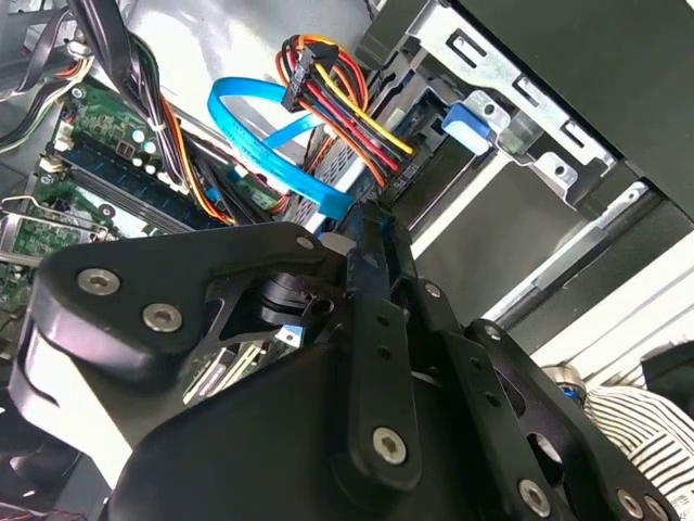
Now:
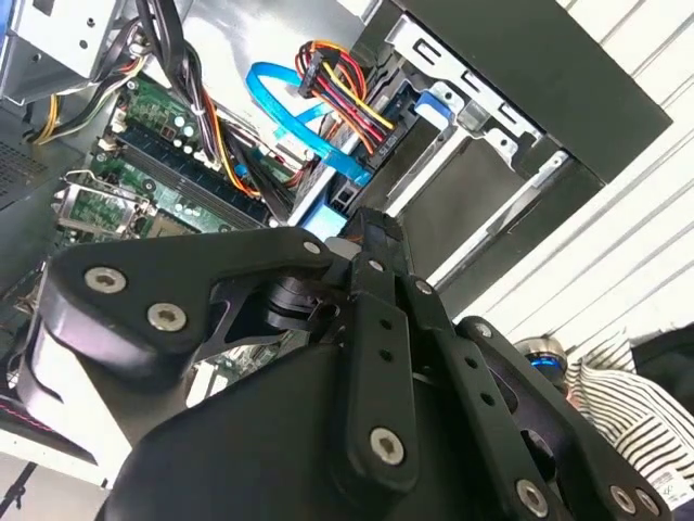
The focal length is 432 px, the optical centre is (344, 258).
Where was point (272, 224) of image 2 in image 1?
hidden
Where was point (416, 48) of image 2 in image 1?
[452, 43]
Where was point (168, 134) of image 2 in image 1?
[126, 151]
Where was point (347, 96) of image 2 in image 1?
[347, 108]
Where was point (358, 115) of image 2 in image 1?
[363, 134]
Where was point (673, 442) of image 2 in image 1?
[688, 462]
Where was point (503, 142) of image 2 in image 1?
[559, 170]
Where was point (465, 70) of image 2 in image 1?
[519, 74]
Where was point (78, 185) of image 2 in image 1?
[18, 214]
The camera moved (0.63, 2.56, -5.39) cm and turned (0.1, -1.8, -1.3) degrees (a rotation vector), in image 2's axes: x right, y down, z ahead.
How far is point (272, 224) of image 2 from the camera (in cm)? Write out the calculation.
In image 1: hidden, so can't triangulate
Depth ≈ 36.9 cm
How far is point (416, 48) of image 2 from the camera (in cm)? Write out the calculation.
In image 1: (452, 43)
Lens distortion: small
With the camera's turn undone = (452, 43) rotated by (-0.1, 1.8, 1.3) degrees = (471, 45)
Shift in x = 471 − 416 = 55 px
Pixels from centre = 471 − 344 = 127 px
Depth = (focal length × move right − pixels from centre × move ahead) ÷ shift = (432 × 0.63 − 127 × (-5.39)) ÷ 55 = (272.16 − (-684.53)) ÷ 55 = 956.69 ÷ 55 = 17.4 cm
